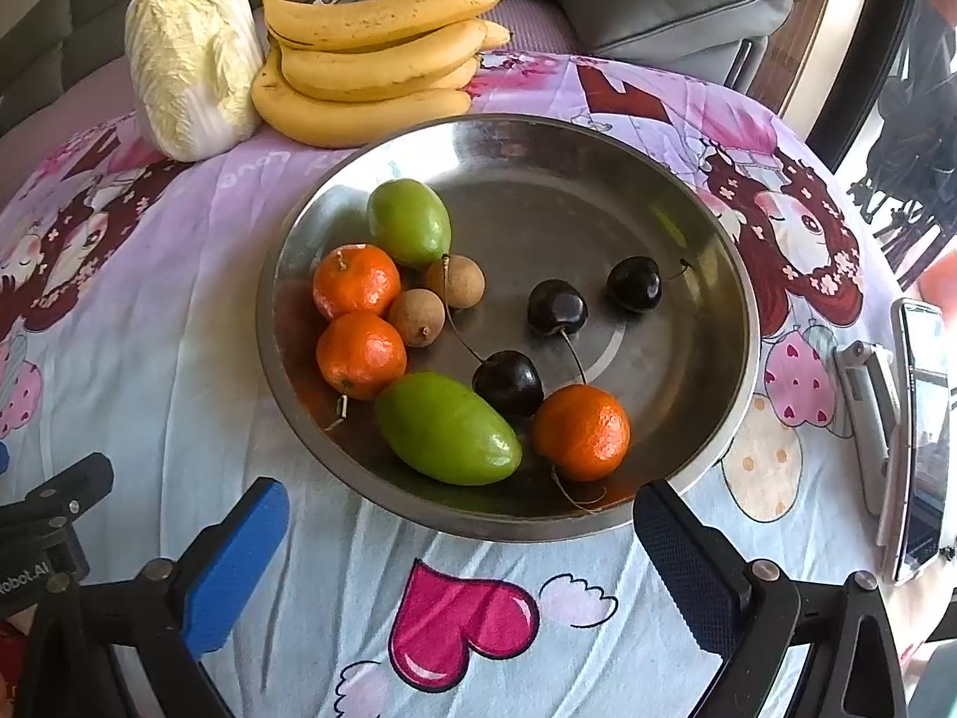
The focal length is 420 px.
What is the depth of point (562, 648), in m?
0.12
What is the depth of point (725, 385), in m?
0.15
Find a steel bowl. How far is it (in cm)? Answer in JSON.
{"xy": [542, 200], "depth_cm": 23.6}
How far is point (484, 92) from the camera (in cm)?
30.8
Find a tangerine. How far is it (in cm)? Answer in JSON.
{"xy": [357, 276], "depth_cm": 17.3}
